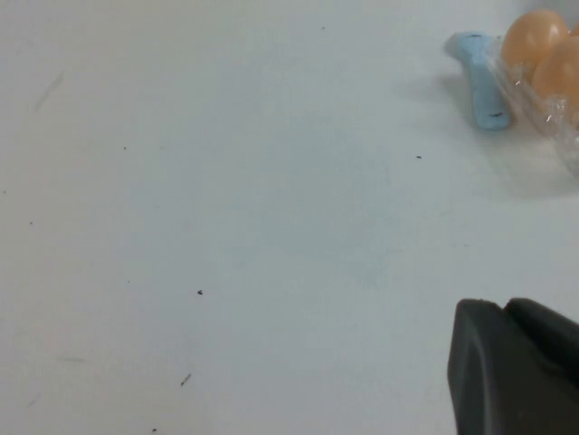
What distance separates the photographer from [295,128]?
0.429 m

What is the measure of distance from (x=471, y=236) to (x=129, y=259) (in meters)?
0.202

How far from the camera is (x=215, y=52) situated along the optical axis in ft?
1.815

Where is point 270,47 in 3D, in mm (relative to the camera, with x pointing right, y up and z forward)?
(-21, 174, 547)

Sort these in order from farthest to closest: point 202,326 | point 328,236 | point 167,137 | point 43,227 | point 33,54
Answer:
1. point 33,54
2. point 167,137
3. point 43,227
4. point 328,236
5. point 202,326

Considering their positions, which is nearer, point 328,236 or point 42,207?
point 328,236

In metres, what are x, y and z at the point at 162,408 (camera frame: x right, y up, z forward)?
(-0.059, -0.085, 0.254)

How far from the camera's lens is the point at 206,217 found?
0.356 metres

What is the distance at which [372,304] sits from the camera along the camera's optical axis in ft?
0.942

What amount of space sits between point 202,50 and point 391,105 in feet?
0.732

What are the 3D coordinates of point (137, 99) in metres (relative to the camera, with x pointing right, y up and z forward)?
(-0.137, 0.110, 0.493)

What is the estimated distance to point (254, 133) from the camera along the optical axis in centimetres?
42.8

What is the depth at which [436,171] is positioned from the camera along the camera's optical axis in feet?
1.204

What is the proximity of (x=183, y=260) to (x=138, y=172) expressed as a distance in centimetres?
10.7

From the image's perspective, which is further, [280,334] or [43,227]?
[43,227]

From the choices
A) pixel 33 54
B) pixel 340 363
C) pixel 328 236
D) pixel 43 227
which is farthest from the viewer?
pixel 33 54

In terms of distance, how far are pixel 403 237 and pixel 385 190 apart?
0.046 m

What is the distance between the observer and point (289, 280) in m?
0.306

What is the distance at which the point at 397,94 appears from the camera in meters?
0.451

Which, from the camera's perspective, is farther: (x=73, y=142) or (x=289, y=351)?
(x=73, y=142)

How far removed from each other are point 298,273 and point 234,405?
0.085m

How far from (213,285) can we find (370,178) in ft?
0.432

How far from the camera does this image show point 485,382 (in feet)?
0.273
